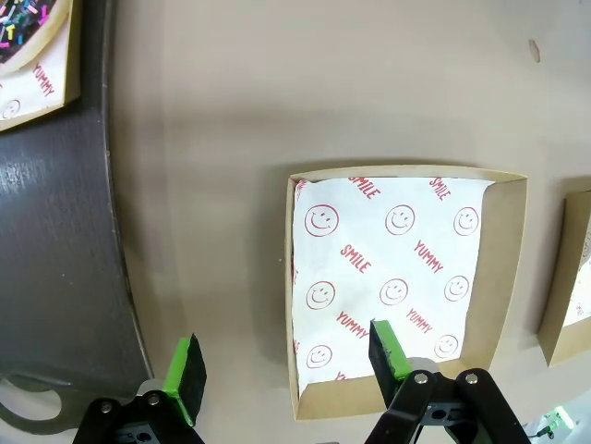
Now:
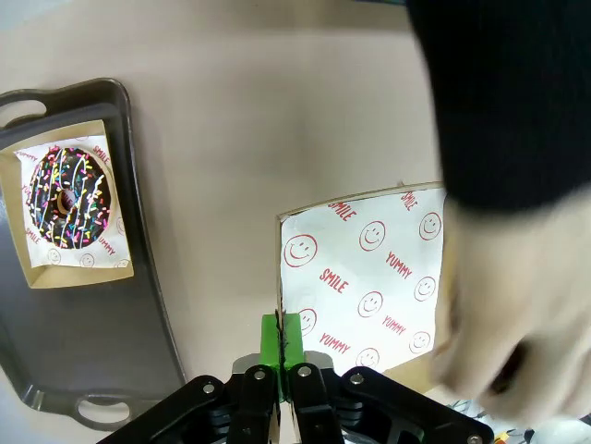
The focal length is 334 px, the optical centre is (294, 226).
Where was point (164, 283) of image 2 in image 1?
[128, 155]
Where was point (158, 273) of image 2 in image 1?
[119, 133]
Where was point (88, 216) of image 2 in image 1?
[20, 0]
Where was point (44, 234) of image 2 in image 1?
out of view
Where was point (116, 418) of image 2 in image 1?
[43, 414]
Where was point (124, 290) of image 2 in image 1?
[57, 172]
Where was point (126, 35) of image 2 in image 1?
out of view
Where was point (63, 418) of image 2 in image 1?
out of view
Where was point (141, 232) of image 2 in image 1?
[104, 52]
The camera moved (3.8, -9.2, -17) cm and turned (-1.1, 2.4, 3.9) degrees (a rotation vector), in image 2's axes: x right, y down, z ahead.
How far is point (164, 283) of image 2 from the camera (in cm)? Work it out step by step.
Same point in image 1: (128, 155)
Lens distortion: too large to triangulate
Depth ≈ 32.2 cm
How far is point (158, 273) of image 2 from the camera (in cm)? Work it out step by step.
Same point in image 1: (119, 133)
Lens distortion: too large to triangulate
Depth ≈ 31.8 cm
